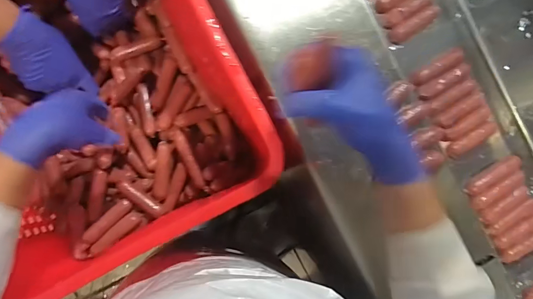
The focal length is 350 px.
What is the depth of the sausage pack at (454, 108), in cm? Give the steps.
Edges: (433, 60), (476, 147)
Physical span ≈ 13.8 cm
Apparent span = √((476 − 433)² + (147 − 60)²) = 97 px
Distance = focal length × physical span / apparent span = 350 × 13.8 / 97 = 49.8 cm
